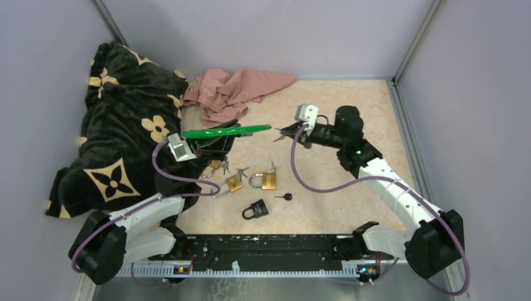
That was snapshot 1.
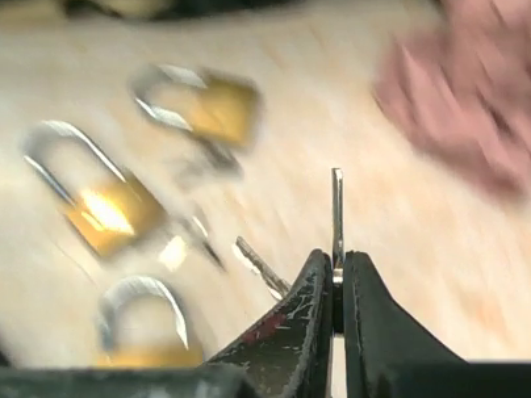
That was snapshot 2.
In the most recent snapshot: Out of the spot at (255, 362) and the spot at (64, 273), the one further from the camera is the spot at (64, 273).
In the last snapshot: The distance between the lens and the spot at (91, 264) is 426 millimeters.
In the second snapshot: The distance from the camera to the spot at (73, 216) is 428 millimeters.
